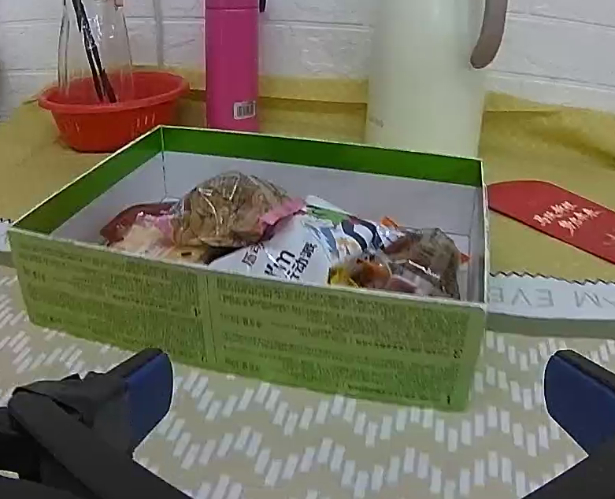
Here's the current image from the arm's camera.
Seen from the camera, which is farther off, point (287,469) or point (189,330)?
Point (189,330)

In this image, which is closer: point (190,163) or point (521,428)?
Point (521,428)

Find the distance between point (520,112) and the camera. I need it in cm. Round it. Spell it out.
Sixty-seven centimetres

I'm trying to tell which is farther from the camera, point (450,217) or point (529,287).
Point (450,217)

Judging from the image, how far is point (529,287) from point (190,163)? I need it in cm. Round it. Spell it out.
Thirty centimetres

